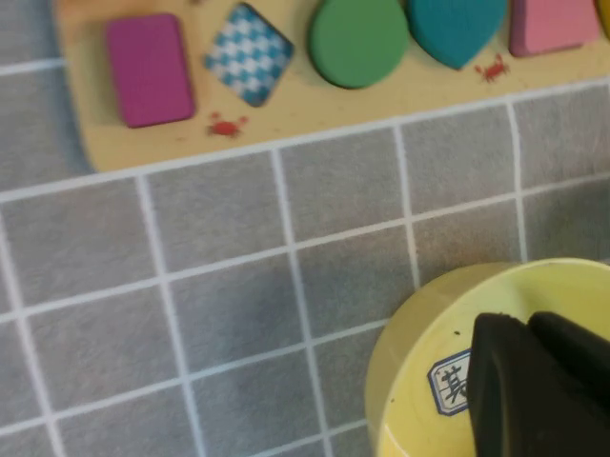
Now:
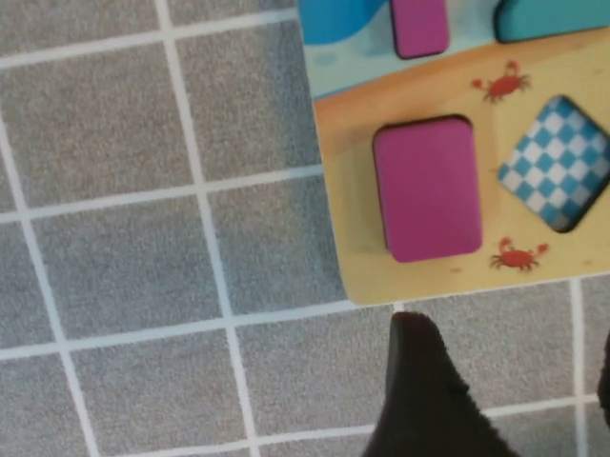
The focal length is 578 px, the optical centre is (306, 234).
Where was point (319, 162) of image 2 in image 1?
[63, 54]
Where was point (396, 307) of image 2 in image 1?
[138, 178]
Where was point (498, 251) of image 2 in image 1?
[210, 122]
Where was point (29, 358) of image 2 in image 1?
out of view
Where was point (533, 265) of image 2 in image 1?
[238, 133]
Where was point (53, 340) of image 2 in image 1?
out of view
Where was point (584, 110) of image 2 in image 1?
[263, 17]
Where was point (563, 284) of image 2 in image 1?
[267, 154]
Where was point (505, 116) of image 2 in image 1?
[204, 19]
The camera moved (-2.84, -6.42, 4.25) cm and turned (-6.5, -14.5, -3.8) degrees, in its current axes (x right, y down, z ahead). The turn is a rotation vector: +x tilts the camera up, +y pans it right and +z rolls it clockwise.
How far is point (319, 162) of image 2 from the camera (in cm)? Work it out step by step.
In image 1: (63, 54)
Lens distortion: small
Corrected for the turn = (63, 54) rotated by (6.5, 14.5, 3.8) degrees = (229, -17)
Shift in y = -17 - 162 = -179 px
Pixels from centre = -17 - 234 = -251 px
Depth = (focal length · move down - pixels from centre · move ahead) / shift = (578 · (-6.42) - (-251) · 4.25) / (-179) = (-3710.76 - (-1066.75)) / (-179) = -2644.01 / (-179) = 14.8 cm
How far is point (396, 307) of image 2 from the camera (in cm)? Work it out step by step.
In image 1: (138, 178)
Lens distortion: small
Corrected for the turn = (138, 178) rotated by (6.5, 14.5, 3.8) degrees = (293, 108)
Shift in y = 108 - 307 = -199 px
Pixels from centre = 108 - 234 = -126 px
Depth = (focal length · move down - pixels from centre · move ahead) / shift = (578 · (-6.42) - (-126) · 4.25) / (-199) = (-3710.76 - (-535.5)) / (-199) = -3175.26 / (-199) = 16.0 cm
